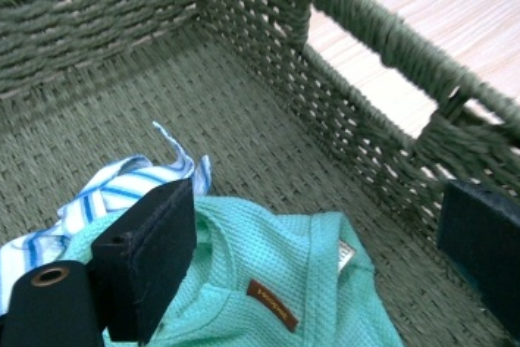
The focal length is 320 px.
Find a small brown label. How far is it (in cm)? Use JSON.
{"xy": [272, 303], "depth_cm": 15.8}
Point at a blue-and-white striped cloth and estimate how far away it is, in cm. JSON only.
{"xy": [113, 193], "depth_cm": 16.8}
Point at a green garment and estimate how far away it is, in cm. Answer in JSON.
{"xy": [301, 250], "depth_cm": 15.8}
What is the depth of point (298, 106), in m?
0.227
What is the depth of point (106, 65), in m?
0.262
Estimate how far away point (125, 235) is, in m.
0.065
